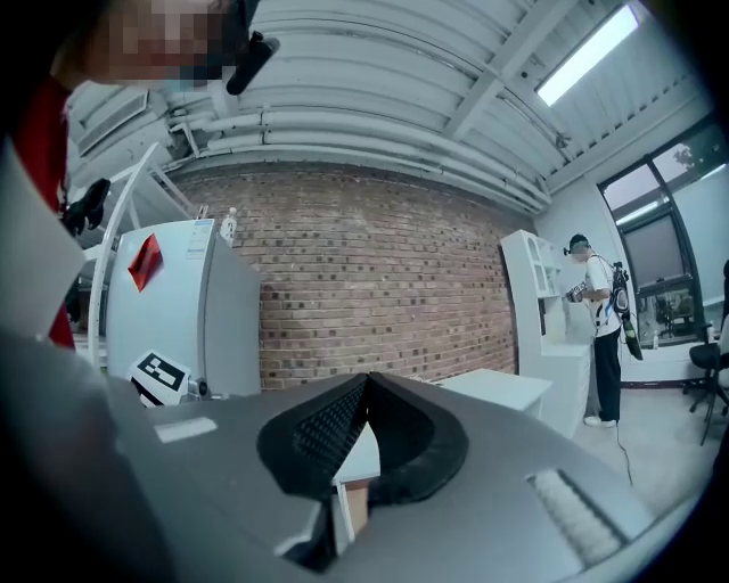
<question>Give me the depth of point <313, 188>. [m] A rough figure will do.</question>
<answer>Its depth is about 1.18m.</answer>
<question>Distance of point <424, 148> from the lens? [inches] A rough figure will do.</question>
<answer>The camera is 47in from point <424, 148>.</answer>
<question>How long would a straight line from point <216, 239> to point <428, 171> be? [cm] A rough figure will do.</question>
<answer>roughly 178cm</answer>
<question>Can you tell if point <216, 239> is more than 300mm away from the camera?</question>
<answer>yes</answer>
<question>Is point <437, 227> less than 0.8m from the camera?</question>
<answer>no</answer>
